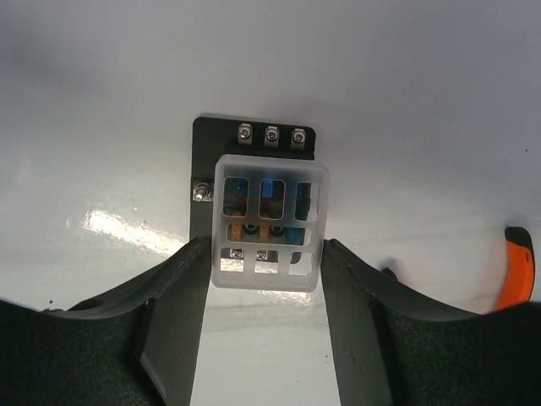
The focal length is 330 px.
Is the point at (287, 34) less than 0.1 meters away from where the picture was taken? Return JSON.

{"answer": false}

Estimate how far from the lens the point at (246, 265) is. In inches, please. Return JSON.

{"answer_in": 6.0}

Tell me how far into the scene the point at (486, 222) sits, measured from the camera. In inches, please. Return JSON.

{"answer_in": 8.2}

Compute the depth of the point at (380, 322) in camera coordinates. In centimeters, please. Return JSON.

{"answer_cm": 7.1}

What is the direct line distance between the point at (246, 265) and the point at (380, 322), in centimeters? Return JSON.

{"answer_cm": 8.9}

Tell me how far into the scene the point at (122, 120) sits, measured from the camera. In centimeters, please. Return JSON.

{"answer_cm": 19.1}

